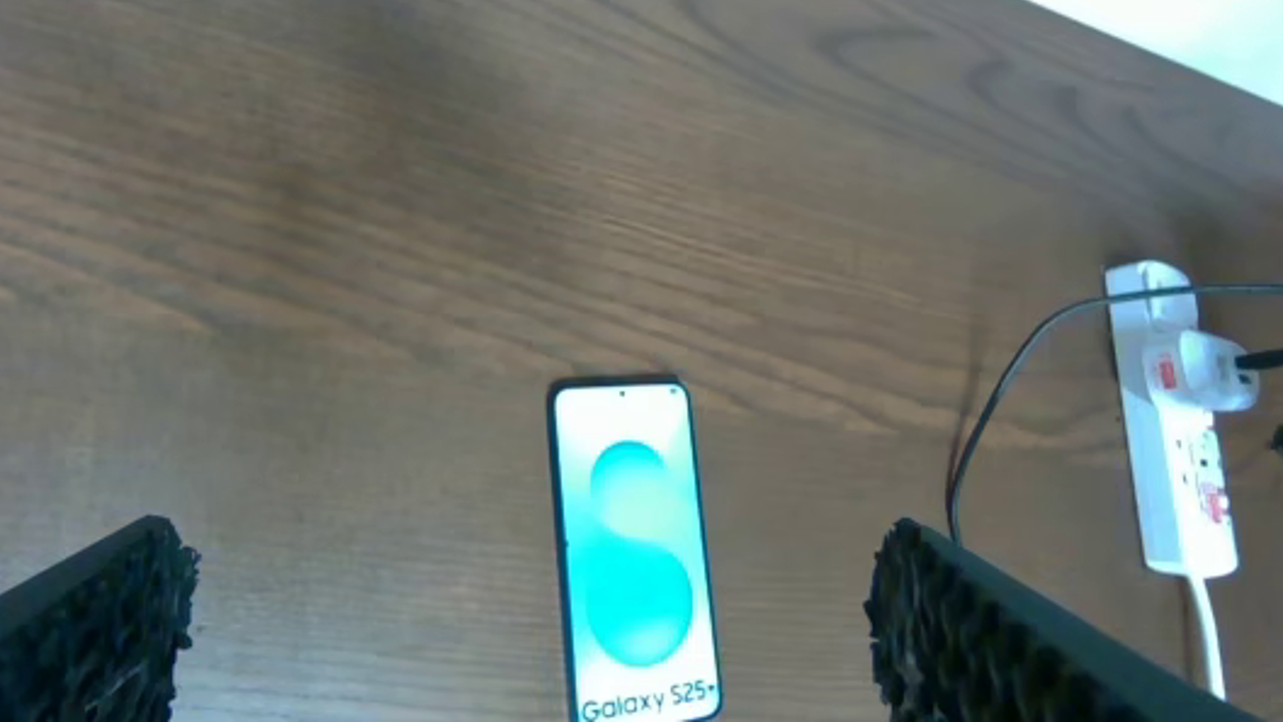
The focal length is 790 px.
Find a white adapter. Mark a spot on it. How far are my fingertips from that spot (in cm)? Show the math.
Where the fingertips would meet: pixel (530, 565), depth ≈ 9.5 cm
White adapter: pixel (1177, 382), depth ≈ 48.8 cm
Ahead = object depth - fingertip depth = 48.8 - 9.5 = 39.3 cm
Right of the fingertips ≈ 40.1 cm
Down from the fingertips ≈ 2.7 cm
Distance = √(ahead² + right² + down²) = √(39.3² + 40.1² + 2.7²) = 56.2 cm
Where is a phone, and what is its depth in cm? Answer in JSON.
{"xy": [642, 662], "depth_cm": 35.9}
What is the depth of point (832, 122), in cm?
49.6
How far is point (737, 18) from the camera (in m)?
0.49
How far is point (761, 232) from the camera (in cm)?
45.4
